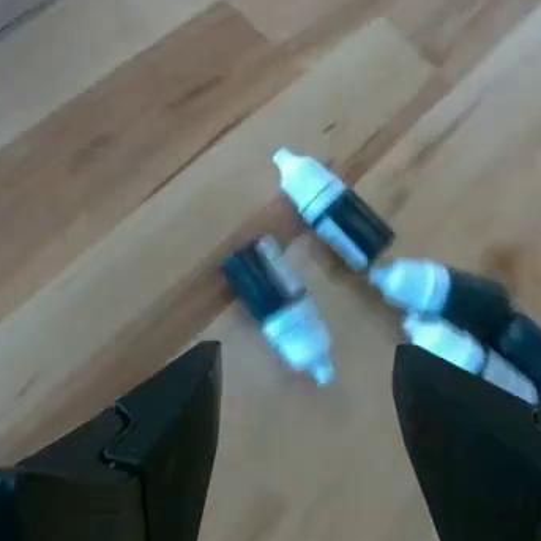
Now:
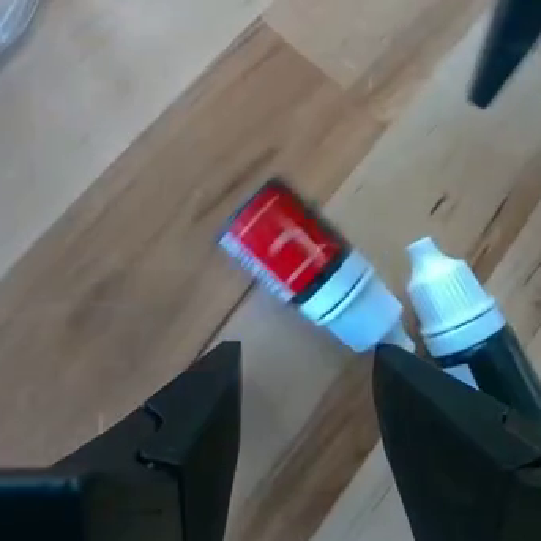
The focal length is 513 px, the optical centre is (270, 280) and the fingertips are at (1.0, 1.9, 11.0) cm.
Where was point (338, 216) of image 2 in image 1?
[261, 122]
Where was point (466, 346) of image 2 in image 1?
[322, 211]
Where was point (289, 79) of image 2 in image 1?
[239, 36]
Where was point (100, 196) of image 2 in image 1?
[103, 87]
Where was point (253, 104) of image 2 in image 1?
[212, 48]
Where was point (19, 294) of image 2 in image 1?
[45, 134]
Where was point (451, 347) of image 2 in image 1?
[316, 213]
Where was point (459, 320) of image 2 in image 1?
[313, 194]
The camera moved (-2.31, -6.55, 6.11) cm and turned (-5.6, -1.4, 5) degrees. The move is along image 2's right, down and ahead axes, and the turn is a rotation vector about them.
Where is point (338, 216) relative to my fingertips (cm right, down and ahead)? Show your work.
Same point in image 1: (261, 122)
Lens distortion: small
Corrected for the turn = (261, 122) rotated by (5.6, 1.4, -5) degrees = (257, 66)
Shift in y = 66 - 216 = -150 px
Pixels from centre = 66 - 280 = -214 px
Depth = (focal length * move down - pixels from centre * move ahead) / shift = (513 * (-6.55) - (-214) * 6.11) / (-150) = (-3360.15 - (-1307.54)) / (-150) = -2052.61 / (-150) = 13.7 cm
Right of the camera = (x - centre x) * depth / focal length = (338 - 270) * 13.7 / 513 = 1.8 cm
Down from the camera = (y - centre y) * depth / focal length = (216 - 280) * 13.7 / 513 = -1.7 cm
Offset = (right, down, depth) - fingertips = (1.8, -1.7, 13.7) - (1.0, 1.9, 11.0) = (0.8, -3.6, 2.7) cm
Between the fingers? no
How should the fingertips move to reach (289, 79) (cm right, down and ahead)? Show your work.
Same point in image 1: (239, 36)
Lens distortion: small
Corrected for the turn = (239, 36) rotated by (5.6, 1.4, -5) degrees = (226, -25)
Shift in y = -25 - 79 = -104 px
Pixels from centre = -25 - 280 = -305 px
Depth = (focal length * move down - pixels from centre * move ahead) / shift = (513 * (-6.55) - (-305) * 6.11) / (-104) = (-3360.15 - (-1863.55)) / (-104) = -1496.6 / (-104) = 14.4 cm
Right of the camera = (x - centre x) * depth / focal length = (289 - 270) * 14.4 / 513 = 0.5 cm
Down from the camera = (y - centre y) * depth / focal length = (79 - 280) * 14.4 / 513 = -5.6 cm
Offset = (right, down, depth) - fingertips = (0.5, -5.6, 14.4) - (1.0, 1.9, 11.0) = (-0.5, -7.5, 3.4) cm
Between the fingers? no
